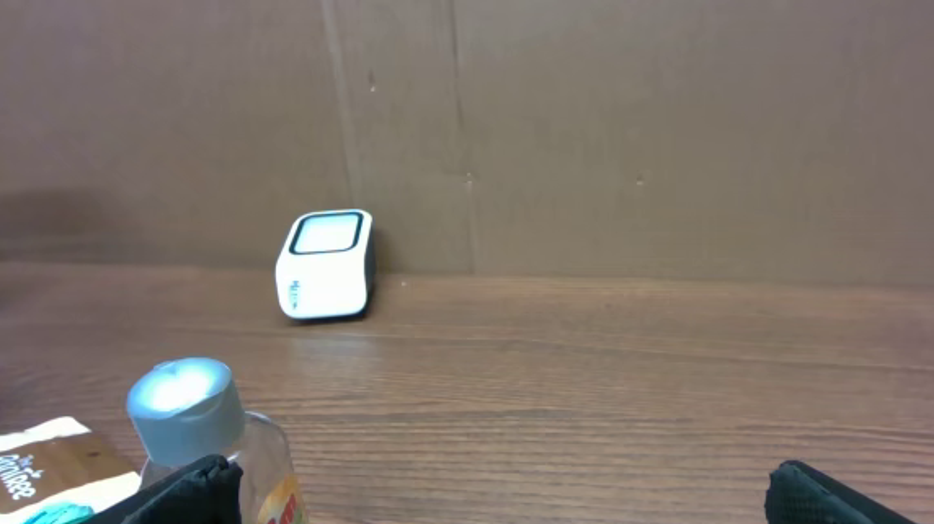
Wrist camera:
Query: What's the camera depth reading for the bottle?
A. 16.6 cm B. 9.2 cm C. 5.1 cm
Result: A. 16.6 cm
Query: Which way, and how far, should the hand shift sideways to be centered on the bottle?
A. left by 10.3 cm B. right by 10.3 cm
Result: A. left by 10.3 cm
